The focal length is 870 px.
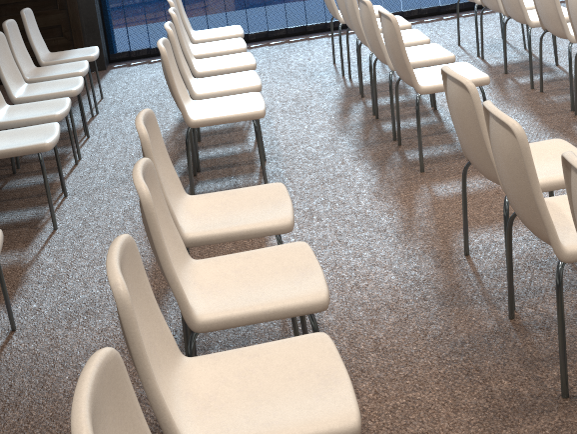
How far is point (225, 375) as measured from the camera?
248 centimetres

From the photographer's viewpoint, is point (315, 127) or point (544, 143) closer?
point (544, 143)

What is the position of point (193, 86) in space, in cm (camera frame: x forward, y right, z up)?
(555, -61, 82)

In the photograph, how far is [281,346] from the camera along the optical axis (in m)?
2.55

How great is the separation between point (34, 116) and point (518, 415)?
350 cm

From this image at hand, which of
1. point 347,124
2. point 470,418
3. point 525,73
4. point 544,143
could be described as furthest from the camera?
point 525,73

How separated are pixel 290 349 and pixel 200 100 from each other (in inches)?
113

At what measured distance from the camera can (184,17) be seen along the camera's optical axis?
274 inches

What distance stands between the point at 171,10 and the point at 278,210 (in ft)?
9.34

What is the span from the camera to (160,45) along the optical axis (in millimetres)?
4719

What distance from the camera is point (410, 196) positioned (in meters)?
4.66

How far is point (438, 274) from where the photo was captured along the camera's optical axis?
12.6ft

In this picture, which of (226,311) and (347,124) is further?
(347,124)

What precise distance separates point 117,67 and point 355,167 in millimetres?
4309

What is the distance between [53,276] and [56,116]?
52.5 inches

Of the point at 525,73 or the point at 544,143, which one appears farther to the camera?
the point at 525,73

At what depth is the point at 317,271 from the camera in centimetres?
296

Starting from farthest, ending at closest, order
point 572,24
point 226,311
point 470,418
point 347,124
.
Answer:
point 347,124 > point 572,24 > point 470,418 > point 226,311

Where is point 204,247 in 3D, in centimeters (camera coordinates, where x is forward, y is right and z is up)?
(441, -41, -14)

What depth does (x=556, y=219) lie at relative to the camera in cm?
310

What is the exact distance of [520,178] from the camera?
9.31ft

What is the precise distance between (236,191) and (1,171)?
2.86 meters

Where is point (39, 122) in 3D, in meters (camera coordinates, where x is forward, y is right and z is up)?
(5.30, -1.51, 0.56)
